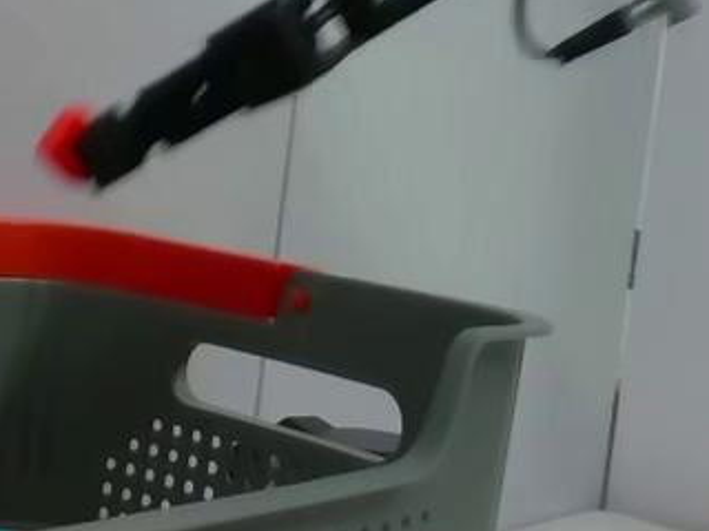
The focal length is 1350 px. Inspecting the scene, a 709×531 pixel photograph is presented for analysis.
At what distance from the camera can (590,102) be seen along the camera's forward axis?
91.7 cm

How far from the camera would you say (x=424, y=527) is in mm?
388

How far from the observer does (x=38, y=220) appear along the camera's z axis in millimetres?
574

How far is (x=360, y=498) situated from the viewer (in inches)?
13.62

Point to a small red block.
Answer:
(67, 142)

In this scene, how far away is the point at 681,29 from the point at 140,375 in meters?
0.575

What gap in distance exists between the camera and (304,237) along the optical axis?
711 mm

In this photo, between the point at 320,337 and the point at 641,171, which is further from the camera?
the point at 641,171

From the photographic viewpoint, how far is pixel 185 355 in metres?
0.551

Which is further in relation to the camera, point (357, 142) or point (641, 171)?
point (641, 171)

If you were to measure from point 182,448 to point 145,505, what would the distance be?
1.13 inches

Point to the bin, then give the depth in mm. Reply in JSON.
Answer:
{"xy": [304, 521], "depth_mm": 338}

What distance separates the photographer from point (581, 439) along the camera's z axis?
0.975m

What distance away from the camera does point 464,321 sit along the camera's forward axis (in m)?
0.462

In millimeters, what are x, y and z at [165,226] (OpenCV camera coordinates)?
(-89, -18, 634)

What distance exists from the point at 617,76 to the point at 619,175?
7.2 cm

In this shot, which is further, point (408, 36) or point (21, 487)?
point (408, 36)

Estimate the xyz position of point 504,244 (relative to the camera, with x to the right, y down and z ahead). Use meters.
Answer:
(0.095, -0.013, 0.860)

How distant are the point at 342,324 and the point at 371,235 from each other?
25.4cm
